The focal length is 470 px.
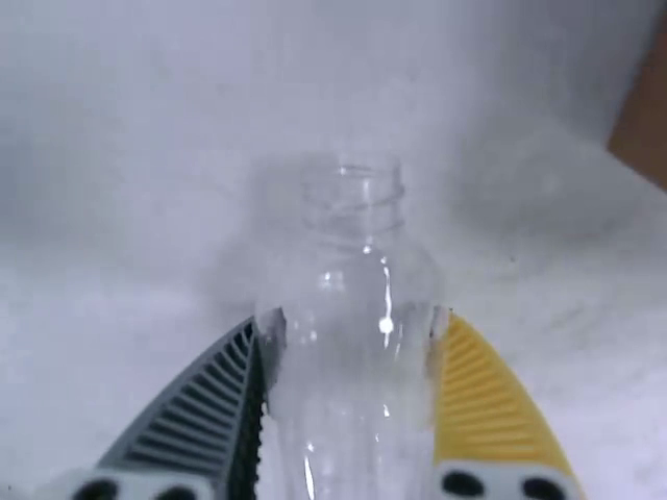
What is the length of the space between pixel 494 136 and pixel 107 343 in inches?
4.46

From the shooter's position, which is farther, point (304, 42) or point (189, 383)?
point (189, 383)

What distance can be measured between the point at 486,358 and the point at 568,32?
3.11 inches

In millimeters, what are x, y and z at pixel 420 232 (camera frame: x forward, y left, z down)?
(117, -21, -5)

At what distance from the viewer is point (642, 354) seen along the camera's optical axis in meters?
0.132

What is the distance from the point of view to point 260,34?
9.3 cm

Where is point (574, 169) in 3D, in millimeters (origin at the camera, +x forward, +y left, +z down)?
(107, -54, -19)

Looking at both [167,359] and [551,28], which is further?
[167,359]

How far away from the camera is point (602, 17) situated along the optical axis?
3.59 inches

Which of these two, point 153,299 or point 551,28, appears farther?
point 153,299

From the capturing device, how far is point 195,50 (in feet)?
0.310

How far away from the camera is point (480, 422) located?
108 millimetres

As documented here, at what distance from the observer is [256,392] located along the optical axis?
0.126 metres

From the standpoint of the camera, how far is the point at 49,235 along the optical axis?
0.376ft

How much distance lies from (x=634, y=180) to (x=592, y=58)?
3.1 cm

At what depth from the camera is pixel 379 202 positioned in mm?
118

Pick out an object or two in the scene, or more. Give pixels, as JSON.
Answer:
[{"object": "topless clear plastic bottle", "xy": [354, 260]}]

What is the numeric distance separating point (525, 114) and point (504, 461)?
7.2 cm
